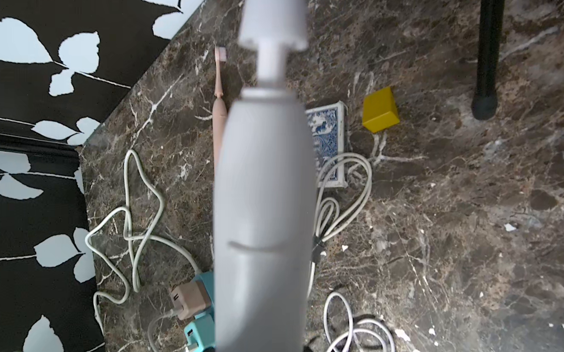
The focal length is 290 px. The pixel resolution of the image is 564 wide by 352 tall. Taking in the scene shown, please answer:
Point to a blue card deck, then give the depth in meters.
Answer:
(326,139), 0.344 meters

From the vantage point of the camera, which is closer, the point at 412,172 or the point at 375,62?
the point at 412,172

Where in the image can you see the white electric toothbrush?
(260, 219)

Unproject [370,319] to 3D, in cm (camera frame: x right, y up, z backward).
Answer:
(9.4, -14.7, -31.5)

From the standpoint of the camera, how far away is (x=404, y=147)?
31.9 cm

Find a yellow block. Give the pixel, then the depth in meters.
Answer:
(379,110), 0.307 meters

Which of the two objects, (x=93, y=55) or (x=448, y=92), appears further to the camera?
(x=93, y=55)

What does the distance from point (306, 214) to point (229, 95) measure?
427 millimetres

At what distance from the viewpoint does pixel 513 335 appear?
25.9cm

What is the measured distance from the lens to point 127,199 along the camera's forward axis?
0.598m

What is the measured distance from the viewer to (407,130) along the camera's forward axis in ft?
1.047

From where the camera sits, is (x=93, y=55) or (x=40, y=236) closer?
(x=93, y=55)

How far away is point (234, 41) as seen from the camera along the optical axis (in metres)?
0.463

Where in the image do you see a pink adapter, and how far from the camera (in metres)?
[190, 297], 0.384 metres

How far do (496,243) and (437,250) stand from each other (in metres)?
0.046

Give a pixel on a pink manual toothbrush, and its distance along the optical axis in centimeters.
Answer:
(219, 108), 44.5 centimeters

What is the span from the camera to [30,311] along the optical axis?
568mm

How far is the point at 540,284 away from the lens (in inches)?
10.01

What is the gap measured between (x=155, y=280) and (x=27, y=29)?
476mm

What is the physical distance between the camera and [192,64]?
0.516 metres

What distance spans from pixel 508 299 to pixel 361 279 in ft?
0.414

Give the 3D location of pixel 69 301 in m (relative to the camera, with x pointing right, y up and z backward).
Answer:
(-0.524, -0.289, -0.635)
